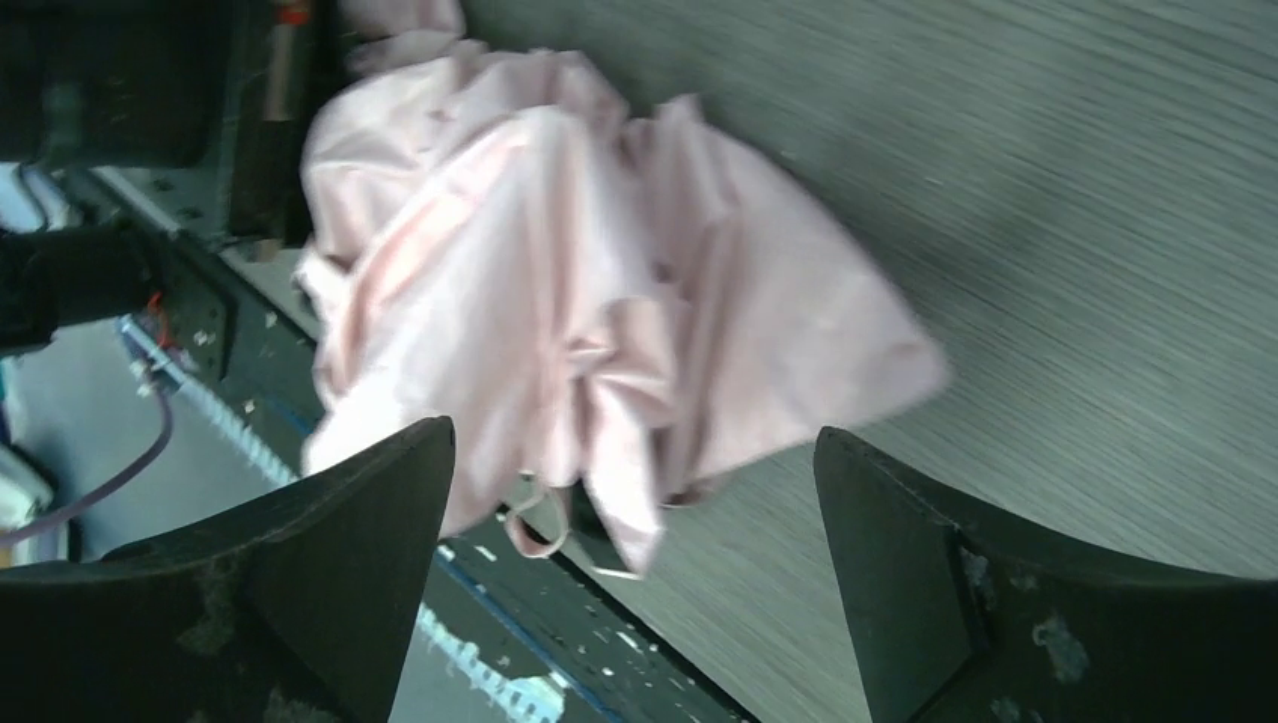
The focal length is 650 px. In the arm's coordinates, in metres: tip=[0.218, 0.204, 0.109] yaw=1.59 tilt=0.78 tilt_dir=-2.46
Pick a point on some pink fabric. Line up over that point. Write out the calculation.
Pink fabric: at (654, 383)
Where the gripper would land: (741, 365)
Error right in the picture ≈ -0.015 m
Error up in the picture ≈ -0.001 m
Picture right, in the arm's axes = (cos(yaw), sin(yaw)) = (cos(1.59), sin(1.59)) = (-0.019, 1.000)
Picture up, in the arm's axes = (-sin(yaw), cos(yaw)) = (-1.000, -0.019)
Move = error right · picture right + error up · picture up = -0.015 · (-0.019, 1.000) + (-0.001) · (-1.000, -0.019) = (0.001, -0.015) m
New position = tip + move = (0.218, 0.204) + (0.001, -0.015) = (0.219, 0.189) m
Length of the move = √(0.001² + (-0.015)²) = 0.015 m
Lined up to begin with (within 0.02 m)? 0.015 < 0.02, so yes
